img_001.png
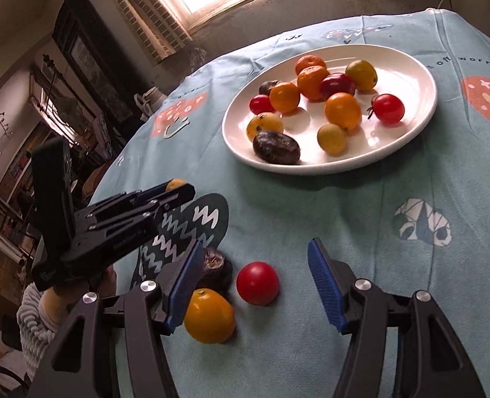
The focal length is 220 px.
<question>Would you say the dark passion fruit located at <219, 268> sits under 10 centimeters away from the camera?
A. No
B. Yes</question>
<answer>A. No</answer>
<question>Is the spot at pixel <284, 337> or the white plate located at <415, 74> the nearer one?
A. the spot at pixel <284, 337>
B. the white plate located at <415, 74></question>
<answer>A. the spot at pixel <284, 337></answer>
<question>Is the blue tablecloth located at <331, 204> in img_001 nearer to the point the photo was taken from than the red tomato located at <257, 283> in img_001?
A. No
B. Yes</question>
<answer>A. No</answer>
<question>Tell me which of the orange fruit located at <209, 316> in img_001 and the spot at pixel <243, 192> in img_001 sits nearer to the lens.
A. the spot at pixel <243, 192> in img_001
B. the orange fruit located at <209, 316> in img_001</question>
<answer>B. the orange fruit located at <209, 316> in img_001</answer>
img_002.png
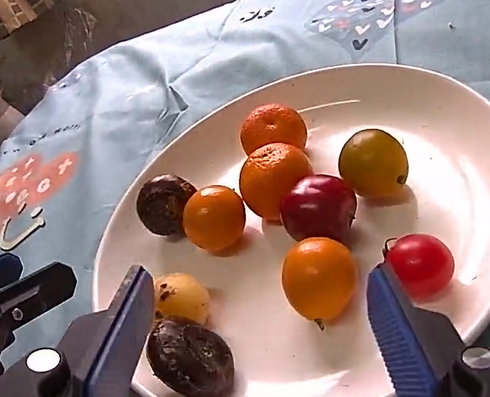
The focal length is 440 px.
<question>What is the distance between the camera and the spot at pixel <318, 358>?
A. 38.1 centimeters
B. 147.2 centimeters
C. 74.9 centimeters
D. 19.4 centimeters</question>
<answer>D. 19.4 centimeters</answer>
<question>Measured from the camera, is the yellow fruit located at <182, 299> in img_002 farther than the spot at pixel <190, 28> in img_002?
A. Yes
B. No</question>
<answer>B. No</answer>
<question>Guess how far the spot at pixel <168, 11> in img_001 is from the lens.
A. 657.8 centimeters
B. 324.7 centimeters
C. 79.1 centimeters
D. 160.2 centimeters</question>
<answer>C. 79.1 centimeters</answer>
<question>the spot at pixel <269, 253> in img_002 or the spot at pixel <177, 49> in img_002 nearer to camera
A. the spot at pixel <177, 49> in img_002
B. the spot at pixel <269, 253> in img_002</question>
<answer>B. the spot at pixel <269, 253> in img_002</answer>
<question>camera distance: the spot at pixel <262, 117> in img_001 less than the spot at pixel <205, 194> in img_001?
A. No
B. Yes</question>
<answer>B. Yes</answer>
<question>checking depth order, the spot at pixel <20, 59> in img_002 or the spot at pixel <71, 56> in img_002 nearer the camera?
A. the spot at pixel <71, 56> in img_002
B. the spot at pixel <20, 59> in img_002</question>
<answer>A. the spot at pixel <71, 56> in img_002</answer>
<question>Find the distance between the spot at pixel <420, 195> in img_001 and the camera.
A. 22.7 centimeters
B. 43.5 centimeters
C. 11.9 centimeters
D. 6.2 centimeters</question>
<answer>C. 11.9 centimeters</answer>
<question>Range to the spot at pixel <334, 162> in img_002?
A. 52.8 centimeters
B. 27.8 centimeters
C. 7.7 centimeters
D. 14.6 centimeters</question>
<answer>B. 27.8 centimeters</answer>
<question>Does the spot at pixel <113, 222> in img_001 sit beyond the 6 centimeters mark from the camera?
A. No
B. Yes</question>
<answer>B. Yes</answer>
